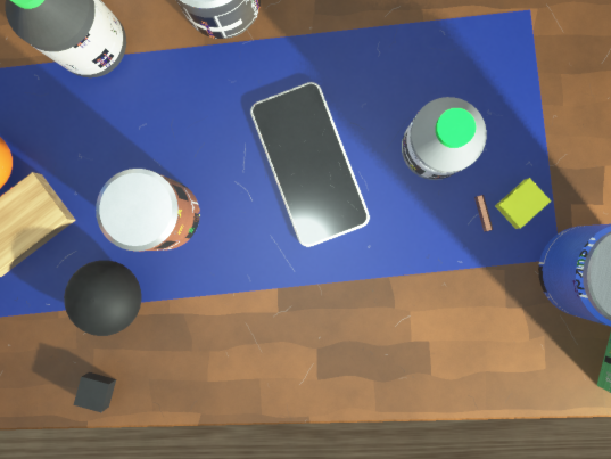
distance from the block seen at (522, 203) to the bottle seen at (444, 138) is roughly 14.7 cm
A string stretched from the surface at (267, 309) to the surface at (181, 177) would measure 14.8 cm.
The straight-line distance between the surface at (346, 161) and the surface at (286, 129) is 6.4 cm.
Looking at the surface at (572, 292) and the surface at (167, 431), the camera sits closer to the surface at (572, 292).
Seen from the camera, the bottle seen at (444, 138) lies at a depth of 63.8 cm.
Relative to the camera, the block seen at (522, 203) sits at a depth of 74.6 cm.
